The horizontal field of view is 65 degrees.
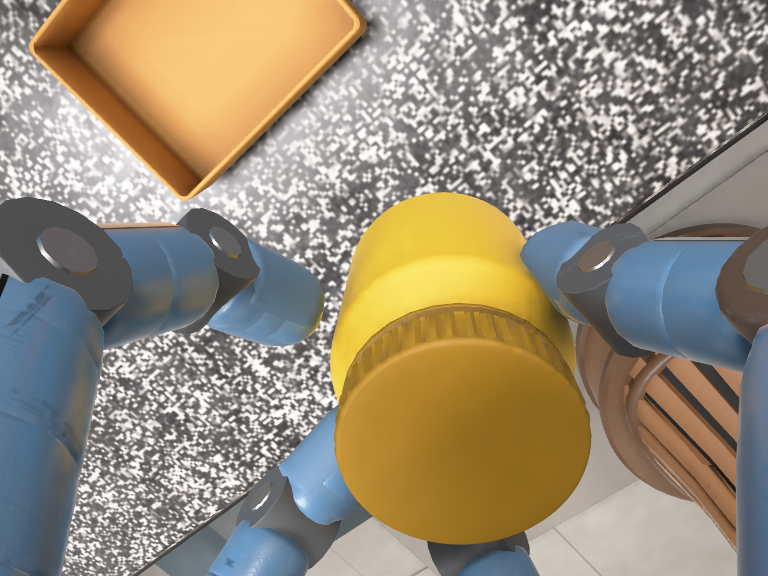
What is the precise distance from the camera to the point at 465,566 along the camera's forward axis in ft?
0.498

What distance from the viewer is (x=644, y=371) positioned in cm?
122.6

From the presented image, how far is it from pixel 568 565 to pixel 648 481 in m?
0.652

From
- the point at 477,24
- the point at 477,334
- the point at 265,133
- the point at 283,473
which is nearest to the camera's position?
the point at 477,334

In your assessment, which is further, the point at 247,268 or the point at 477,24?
the point at 477,24

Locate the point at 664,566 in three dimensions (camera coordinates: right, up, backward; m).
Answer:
(0.853, -0.847, -1.828)

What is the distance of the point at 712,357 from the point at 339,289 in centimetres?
48.2

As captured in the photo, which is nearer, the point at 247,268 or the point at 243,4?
the point at 247,268

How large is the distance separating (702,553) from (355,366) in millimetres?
2079

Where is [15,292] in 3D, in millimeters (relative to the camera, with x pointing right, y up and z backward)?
(-47, -1, -76)

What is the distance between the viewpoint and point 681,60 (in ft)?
1.535

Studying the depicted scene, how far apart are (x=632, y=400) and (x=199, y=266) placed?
4.202ft

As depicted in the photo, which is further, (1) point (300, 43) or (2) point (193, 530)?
(2) point (193, 530)

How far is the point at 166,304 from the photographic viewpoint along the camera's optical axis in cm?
10.6

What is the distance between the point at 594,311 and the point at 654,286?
1.8cm

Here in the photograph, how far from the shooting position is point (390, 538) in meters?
1.869

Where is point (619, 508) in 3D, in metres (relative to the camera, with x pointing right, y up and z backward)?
(0.688, -0.644, -1.756)

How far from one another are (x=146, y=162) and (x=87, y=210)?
119mm

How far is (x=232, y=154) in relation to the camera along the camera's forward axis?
1.537 feet

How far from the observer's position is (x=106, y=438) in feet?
2.156

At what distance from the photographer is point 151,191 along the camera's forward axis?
543 millimetres

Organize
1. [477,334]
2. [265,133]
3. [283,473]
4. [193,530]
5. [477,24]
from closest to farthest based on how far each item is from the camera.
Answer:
1. [477,334]
2. [283,473]
3. [477,24]
4. [265,133]
5. [193,530]

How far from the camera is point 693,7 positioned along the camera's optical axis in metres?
0.453
